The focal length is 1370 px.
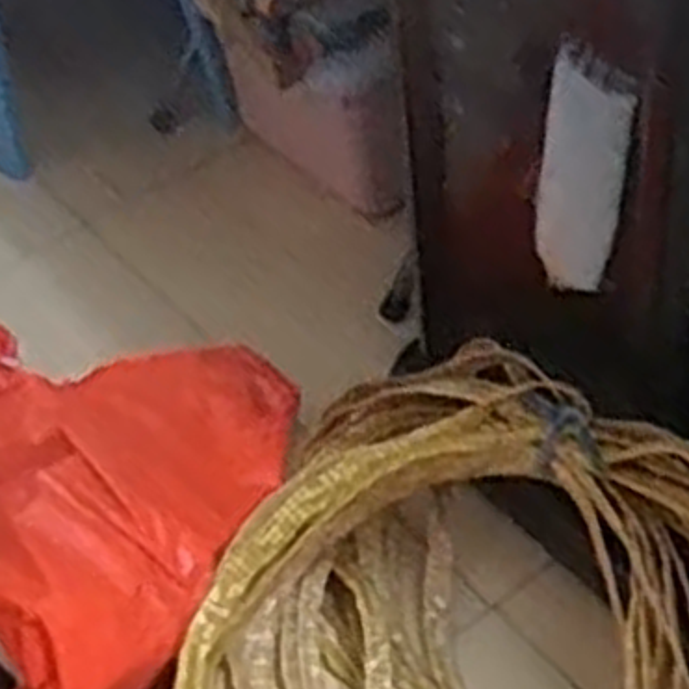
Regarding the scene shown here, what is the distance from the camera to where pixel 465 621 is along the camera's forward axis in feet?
3.093

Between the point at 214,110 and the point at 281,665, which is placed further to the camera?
the point at 214,110

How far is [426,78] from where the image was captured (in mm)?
867

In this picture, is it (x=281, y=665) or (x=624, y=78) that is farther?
(x=281, y=665)

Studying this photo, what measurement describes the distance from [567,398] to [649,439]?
67 mm

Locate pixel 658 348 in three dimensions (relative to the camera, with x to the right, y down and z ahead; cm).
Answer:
(18.0, 0.2, 77.8)

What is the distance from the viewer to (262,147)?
1.370m

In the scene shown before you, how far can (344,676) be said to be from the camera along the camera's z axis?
36.66 inches

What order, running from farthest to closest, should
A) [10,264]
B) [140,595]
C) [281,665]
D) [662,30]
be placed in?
[10,264]
[281,665]
[140,595]
[662,30]

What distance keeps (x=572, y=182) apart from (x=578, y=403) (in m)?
0.139

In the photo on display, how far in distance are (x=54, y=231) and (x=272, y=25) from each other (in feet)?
0.963

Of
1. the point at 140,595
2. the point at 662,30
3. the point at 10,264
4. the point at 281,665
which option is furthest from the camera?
the point at 10,264

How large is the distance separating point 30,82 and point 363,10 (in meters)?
0.364

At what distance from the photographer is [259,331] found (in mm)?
1383

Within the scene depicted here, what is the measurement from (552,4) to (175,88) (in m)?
0.634

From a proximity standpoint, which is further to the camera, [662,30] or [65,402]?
[65,402]

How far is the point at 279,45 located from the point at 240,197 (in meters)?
0.299

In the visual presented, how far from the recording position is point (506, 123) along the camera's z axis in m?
0.862

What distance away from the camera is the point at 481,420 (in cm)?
81.6

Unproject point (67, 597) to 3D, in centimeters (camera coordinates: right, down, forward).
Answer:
(-15.8, 14.5, 79.1)

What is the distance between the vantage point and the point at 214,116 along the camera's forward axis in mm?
1352

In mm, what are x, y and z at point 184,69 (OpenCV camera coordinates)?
(-150, -260, 1322)

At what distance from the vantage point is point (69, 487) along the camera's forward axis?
2.747 feet
